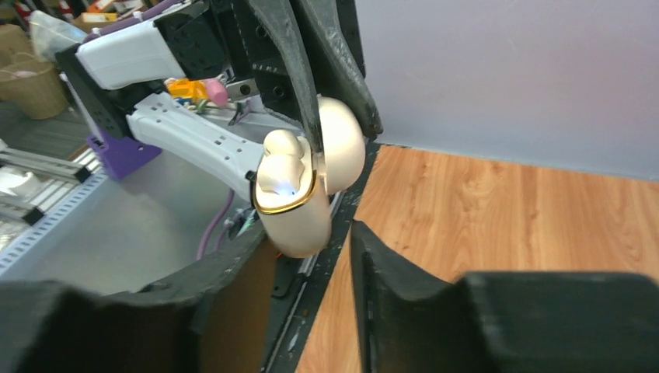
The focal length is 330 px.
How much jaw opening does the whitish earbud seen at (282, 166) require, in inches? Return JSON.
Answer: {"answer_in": 0.6}
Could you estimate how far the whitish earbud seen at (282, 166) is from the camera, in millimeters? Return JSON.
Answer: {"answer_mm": 107}
